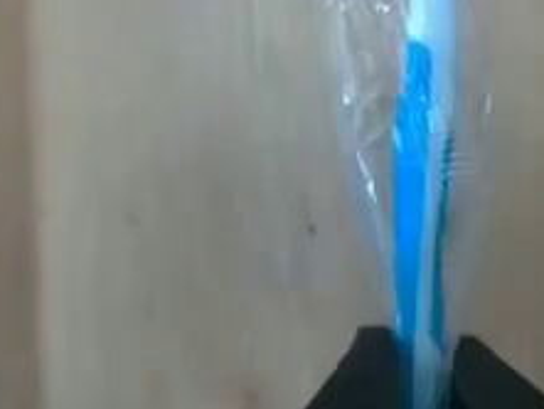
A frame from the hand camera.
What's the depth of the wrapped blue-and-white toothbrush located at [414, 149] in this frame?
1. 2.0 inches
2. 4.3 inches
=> 2. 4.3 inches
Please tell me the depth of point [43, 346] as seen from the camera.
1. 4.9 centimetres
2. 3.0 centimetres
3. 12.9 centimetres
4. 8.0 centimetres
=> 3. 12.9 centimetres
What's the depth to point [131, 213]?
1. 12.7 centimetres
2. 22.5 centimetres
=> 1. 12.7 centimetres
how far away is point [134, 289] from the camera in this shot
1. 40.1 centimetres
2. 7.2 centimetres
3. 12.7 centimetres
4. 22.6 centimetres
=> 3. 12.7 centimetres
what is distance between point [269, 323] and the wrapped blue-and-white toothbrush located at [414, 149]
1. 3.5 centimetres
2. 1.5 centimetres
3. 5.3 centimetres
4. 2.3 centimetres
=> 1. 3.5 centimetres
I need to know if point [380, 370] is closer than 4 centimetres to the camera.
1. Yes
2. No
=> 2. No
